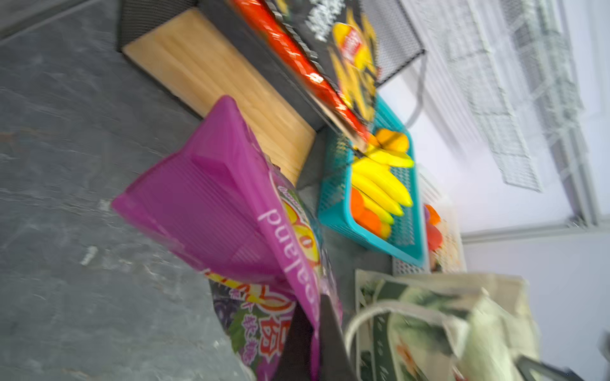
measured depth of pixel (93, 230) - 21.5cm
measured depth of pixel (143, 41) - 28.7cm
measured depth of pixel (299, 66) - 20.3cm
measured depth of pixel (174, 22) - 32.2cm
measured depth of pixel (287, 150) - 40.6cm
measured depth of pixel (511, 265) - 76.5cm
